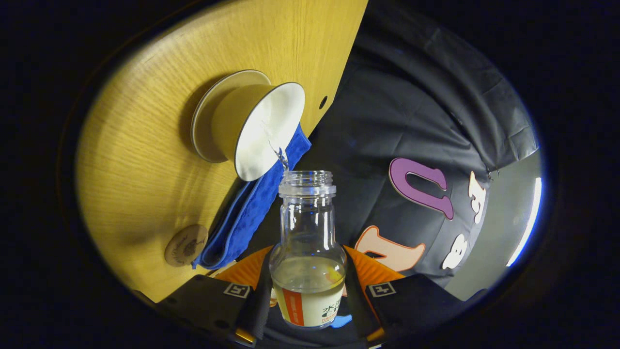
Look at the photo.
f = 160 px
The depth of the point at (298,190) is 10 cm.
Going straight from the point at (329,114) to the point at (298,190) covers 61 cm.
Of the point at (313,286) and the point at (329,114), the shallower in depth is the point at (313,286).
